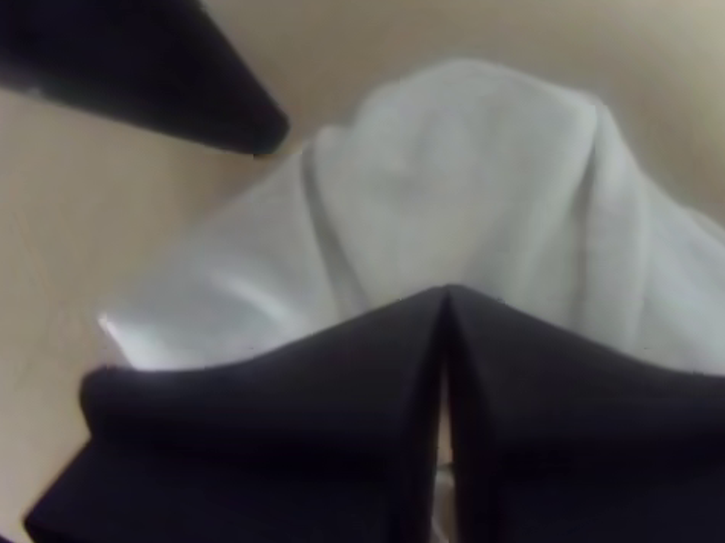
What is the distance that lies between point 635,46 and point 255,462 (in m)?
0.238

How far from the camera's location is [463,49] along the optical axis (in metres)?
0.232

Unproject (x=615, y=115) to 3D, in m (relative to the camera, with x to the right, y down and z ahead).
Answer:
(0.106, -0.064, 0.195)

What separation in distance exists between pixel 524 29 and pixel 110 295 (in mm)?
249

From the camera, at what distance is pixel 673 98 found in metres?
0.188

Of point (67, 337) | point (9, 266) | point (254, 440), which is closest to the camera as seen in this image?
point (254, 440)

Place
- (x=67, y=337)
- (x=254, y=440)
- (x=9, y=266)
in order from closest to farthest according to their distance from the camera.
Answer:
1. (x=254, y=440)
2. (x=67, y=337)
3. (x=9, y=266)

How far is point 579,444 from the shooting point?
0.131 feet

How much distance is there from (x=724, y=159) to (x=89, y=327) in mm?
311

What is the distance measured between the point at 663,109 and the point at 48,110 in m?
0.406

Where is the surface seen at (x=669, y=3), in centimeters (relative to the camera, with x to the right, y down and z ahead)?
(15.1, -12.9, 20.2)

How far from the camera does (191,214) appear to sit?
252 millimetres

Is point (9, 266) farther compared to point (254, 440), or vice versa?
point (9, 266)

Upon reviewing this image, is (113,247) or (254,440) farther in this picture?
(113,247)

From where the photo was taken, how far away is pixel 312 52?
0.263 m

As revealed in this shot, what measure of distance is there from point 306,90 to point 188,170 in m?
0.075

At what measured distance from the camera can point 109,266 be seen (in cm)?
26.0

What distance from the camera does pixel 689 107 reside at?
184 millimetres

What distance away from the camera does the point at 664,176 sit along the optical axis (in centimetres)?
18.0

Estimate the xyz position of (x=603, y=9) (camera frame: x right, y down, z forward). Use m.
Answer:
(0.117, -0.126, 0.213)

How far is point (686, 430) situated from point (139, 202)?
278 mm

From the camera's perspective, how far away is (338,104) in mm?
245
